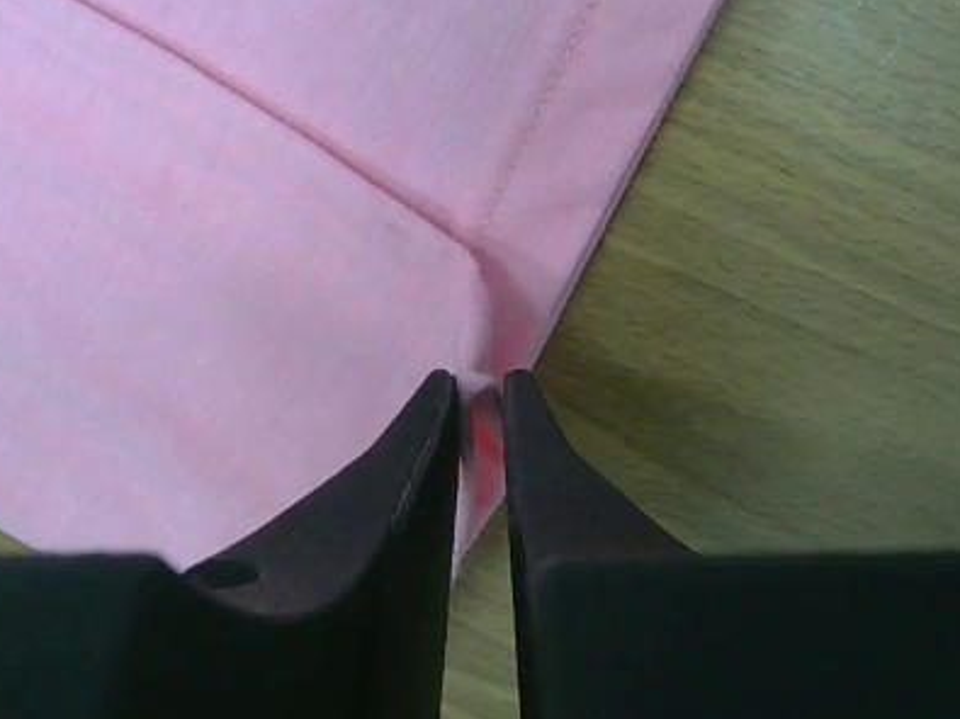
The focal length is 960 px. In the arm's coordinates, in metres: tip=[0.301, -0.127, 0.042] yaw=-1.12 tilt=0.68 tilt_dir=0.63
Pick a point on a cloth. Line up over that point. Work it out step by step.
Cloth: pixel (212, 44)
Spot straight below the gripper: (503, 350)
Error right in the image: about -0.051 m
Error up in the image: about 0.053 m
Image right, in the arm's axes = (cos(yaw), sin(yaw)) = (cos(-1.12), sin(-1.12)) = (0.436, -0.900)
Image up, in the arm's axes = (-sin(yaw), cos(yaw)) = (0.900, 0.436)
Move = error right * image right + error up * image up = -0.051 * (0.436, -0.900) + 0.053 * (0.900, 0.436) = (0.025, 0.069) m
New position = tip + move = (0.301, -0.127) + (0.025, 0.069) = (0.326, -0.058) m
Distance to move = sqrt(0.025^2 + 0.069^2) = 0.073 m
Lined up already (within 0.02 m)? 0.073 >= 0.02, so no
